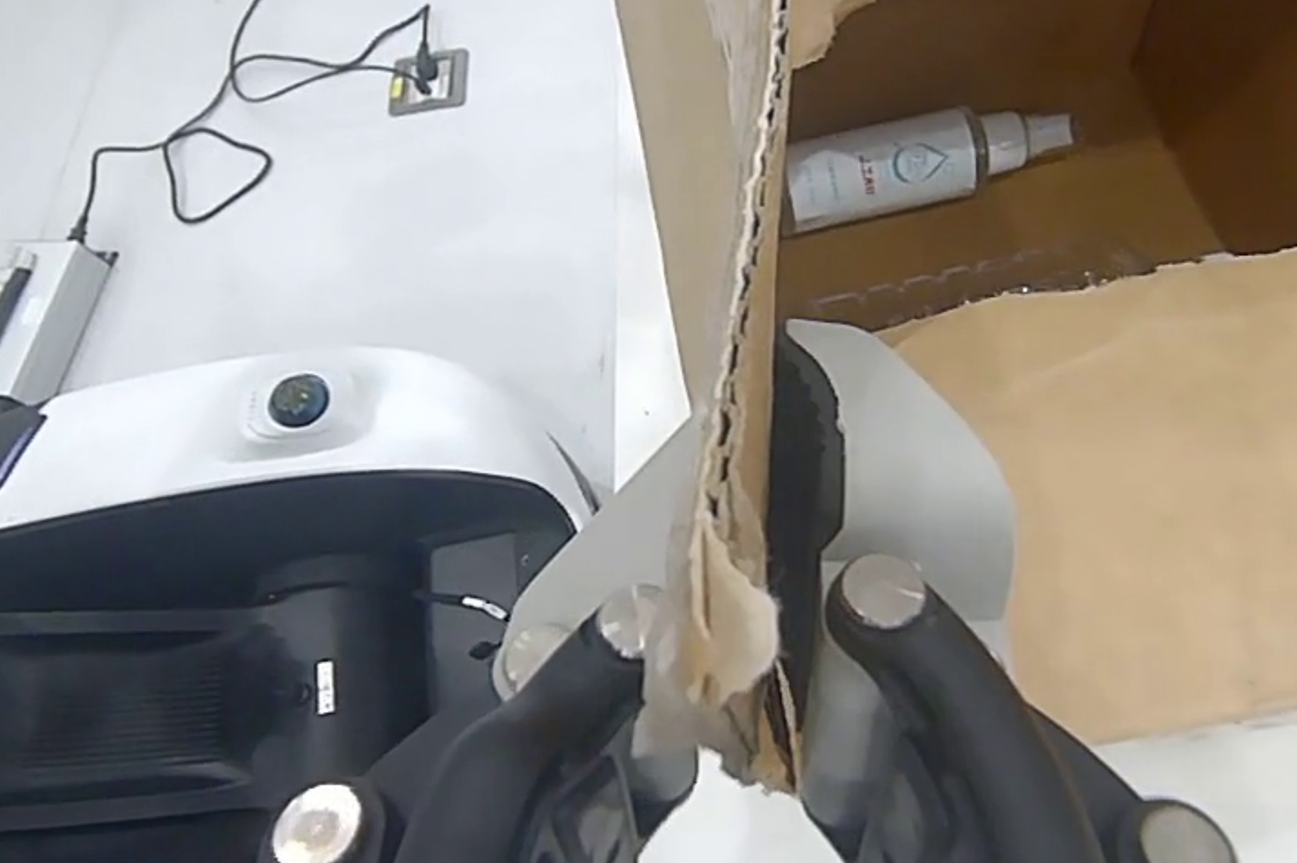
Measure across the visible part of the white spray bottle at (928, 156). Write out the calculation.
Real size ≈ 3.8 cm
Edge pixels: (920, 117), (939, 204)
Size in the image = √((939 − 920)² + (204 − 117)²) = 89 px
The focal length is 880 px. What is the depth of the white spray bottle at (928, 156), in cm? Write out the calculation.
Distance = focal length × real size ÷ size in the image = 880 × 3.8 ÷ 89 = 37.6 cm
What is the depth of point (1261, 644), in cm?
16.9
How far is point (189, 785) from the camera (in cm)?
66.4
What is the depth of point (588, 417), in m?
1.04
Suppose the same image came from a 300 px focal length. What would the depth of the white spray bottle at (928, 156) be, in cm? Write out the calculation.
Distance = focal length × real size ÷ size in the image = 300 × 3.8 ÷ 89 = 12.8 cm
